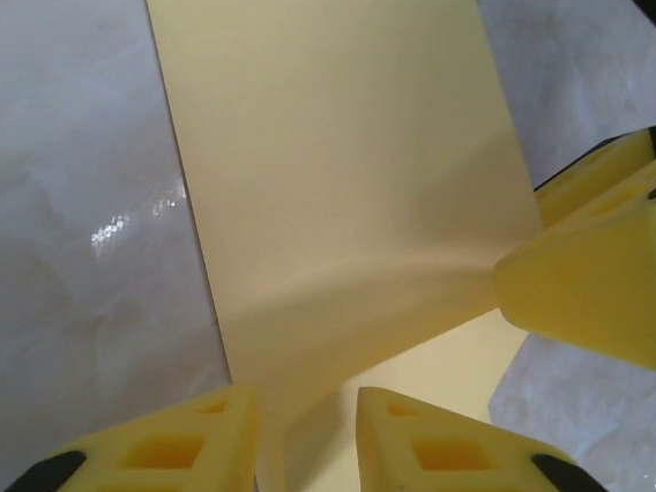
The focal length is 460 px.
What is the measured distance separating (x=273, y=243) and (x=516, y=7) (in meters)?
0.154

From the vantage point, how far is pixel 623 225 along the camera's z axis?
0.224ft

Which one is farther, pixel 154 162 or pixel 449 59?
pixel 449 59

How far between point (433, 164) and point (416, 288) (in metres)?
0.043

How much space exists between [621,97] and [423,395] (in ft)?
0.655

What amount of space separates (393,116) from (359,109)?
0.046 feet

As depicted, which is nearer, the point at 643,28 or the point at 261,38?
the point at 261,38

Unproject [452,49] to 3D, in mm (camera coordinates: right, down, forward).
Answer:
(46, -73, 169)

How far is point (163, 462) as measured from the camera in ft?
0.233

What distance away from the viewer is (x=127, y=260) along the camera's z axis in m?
0.103

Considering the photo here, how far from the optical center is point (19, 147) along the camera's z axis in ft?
0.298

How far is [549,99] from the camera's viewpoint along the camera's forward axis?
20.5cm

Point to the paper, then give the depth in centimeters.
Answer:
(335, 146), 13.8 centimeters

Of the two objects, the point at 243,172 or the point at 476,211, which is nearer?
the point at 243,172

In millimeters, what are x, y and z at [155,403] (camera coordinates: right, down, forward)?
(-41, 37, 105)

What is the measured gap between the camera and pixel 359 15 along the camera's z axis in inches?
5.69

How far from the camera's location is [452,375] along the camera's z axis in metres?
0.164

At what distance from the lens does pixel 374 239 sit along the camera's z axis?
145 millimetres
